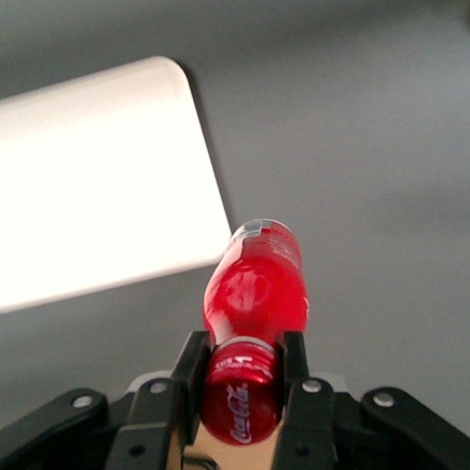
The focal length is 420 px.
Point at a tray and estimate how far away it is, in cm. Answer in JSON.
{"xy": [79, 179], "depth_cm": 53.0}
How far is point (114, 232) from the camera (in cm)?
54.2
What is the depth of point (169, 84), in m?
0.50
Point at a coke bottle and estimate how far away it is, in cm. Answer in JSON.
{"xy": [253, 298], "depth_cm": 16.5}
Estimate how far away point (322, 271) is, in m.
0.54
